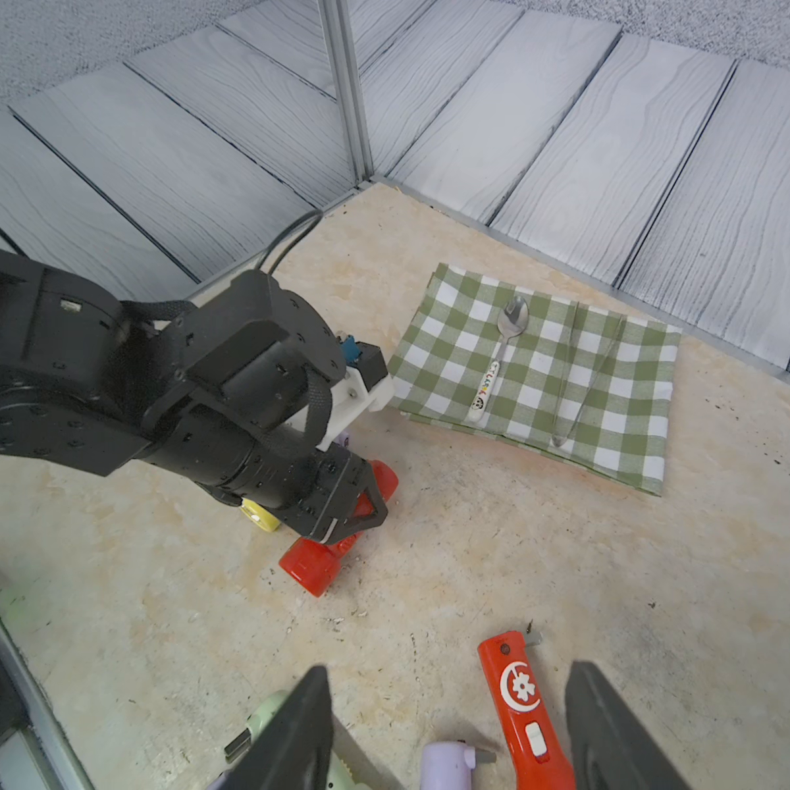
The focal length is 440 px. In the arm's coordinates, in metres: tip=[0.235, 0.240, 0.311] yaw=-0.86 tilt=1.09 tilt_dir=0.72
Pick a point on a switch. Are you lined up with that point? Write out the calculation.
Switch: pixel (534, 728)
Where the gripper would land if it went straight down: (467, 738)
Gap right in the picture ≈ 0.047 m
Gap up in the picture ≈ 0.006 m
Picture right, in the arm's axes = (cos(yaw), sin(yaw)) = (cos(-0.86), sin(-0.86)) = (0.652, -0.758)
Picture up, in the arm's axes = (-sin(yaw), cos(yaw)) = (0.758, 0.652)
Move = gap right × picture right + gap up × picture up = 0.047 × (0.652, -0.758) + 0.006 × (0.758, 0.652) = (0.035, -0.032) m
Target = tip + move = (0.235, 0.240) + (0.035, -0.032) = (0.270, 0.208) m
Distance to move = √(0.035² + (-0.032)²) = 0.047 m
Lined up (within 0.02 m)? 0.047 ≥ 0.02, so no
